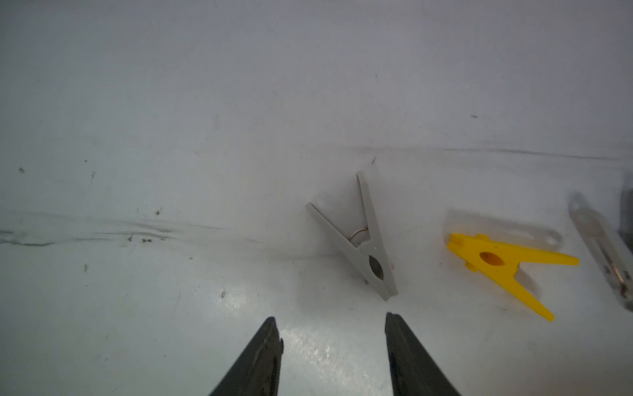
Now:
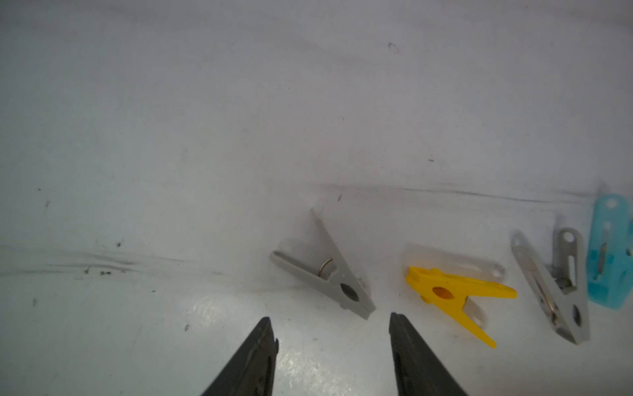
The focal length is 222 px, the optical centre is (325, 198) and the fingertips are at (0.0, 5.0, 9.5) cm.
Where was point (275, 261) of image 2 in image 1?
[313, 215]
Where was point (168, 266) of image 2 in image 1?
[204, 234]
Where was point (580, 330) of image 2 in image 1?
out of view
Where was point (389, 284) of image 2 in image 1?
[428, 252]
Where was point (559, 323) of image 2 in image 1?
[630, 296]
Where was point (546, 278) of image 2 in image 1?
[616, 244]
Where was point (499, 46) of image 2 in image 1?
out of view
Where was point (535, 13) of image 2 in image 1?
out of view
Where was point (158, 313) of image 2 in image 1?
[195, 280]
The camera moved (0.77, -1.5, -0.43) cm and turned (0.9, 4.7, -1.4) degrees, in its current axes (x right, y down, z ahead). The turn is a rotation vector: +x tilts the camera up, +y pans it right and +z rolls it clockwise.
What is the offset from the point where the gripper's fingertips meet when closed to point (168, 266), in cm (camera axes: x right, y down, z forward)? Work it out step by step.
In image 1: (204, 234)
Lens distortion: small
Without the rotation = (204, 234) rotated by (-0.9, -4.7, 1.4) degrees = (178, 236)
Parallax in y = 236 - 266 = -30 px
Pixels from centre = 236 - 198 = 38 px
Depth = (focal length * move down - pixels from centre * move ahead) / parallax = (222 * (-1.5) - 38 * (-0.43)) / (-30) = (-333 - (-16.34)) / (-30) = -316.66 / (-30) = 10.6 cm
Right of the camera = (x - centre x) * depth / focal length = (168 - 325) * 10.6 / 222 = -7.5 cm
Down from the camera = (y - centre y) * depth / focal length = (266 - 198) * 10.6 / 222 = 3.2 cm
From the fingertips = (right, down, depth) - fingertips = (-7.5, 3.2, 10.6) - (0.0, 5.0, 9.5) = (-7.5, -1.8, 1.1) cm
Would the fingertips close on that exact spot? no
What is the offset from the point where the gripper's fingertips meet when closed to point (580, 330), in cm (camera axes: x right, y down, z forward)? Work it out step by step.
In image 1: out of view, so can't triangulate
Estimated depth ≈ 11.9 cm
Right of the camera ≈ 13.7 cm
Down from the camera ≈ 6.7 cm
From the fingertips = (right, down, depth) - fingertips = (13.7, 6.7, 11.9) - (0.0, 5.0, 9.5) = (13.7, 1.7, 2.4) cm
Would the fingertips close on that exact spot? no
